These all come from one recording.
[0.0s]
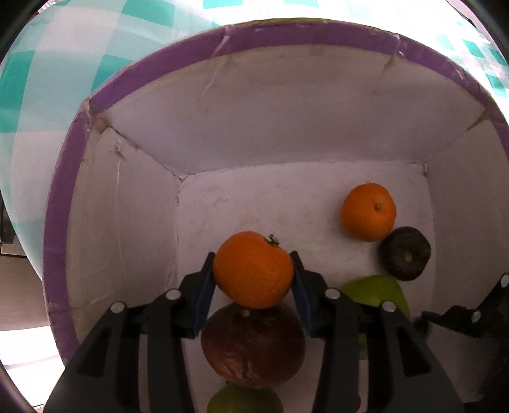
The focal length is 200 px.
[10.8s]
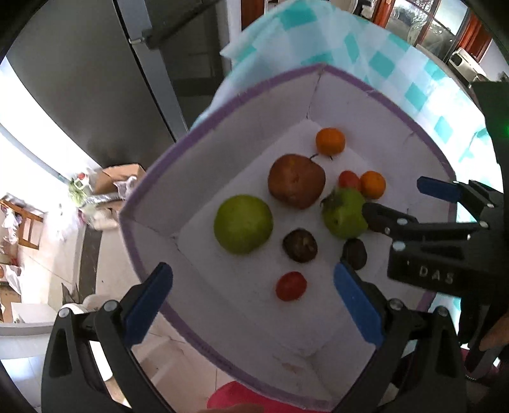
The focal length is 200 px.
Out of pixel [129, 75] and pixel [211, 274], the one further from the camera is pixel [129, 75].
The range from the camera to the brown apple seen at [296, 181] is 18.8cm.
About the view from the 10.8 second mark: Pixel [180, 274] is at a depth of 16.4cm.
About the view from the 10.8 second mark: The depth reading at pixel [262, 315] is 19.7cm.
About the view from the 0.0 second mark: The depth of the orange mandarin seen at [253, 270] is 9.3cm.
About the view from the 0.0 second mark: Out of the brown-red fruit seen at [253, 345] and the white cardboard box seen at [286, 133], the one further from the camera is the white cardboard box.
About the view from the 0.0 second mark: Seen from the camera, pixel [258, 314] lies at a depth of 9.7cm.
